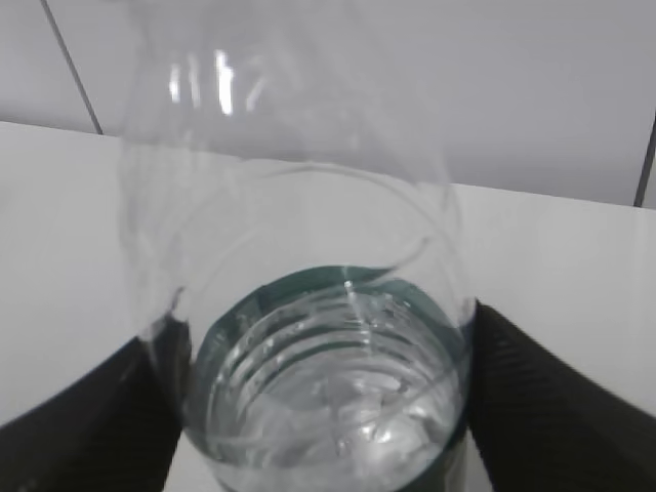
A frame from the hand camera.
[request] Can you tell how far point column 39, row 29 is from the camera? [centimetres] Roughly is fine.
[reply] Approx. 40 centimetres
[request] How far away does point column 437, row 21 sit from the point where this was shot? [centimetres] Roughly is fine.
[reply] Approx. 26 centimetres
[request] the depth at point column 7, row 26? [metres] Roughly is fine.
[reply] Approx. 0.41 metres
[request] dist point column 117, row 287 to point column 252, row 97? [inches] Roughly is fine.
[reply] Approx. 6 inches
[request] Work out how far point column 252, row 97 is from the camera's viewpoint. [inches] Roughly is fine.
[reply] Approx. 13 inches
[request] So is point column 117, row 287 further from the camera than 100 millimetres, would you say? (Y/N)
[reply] Y
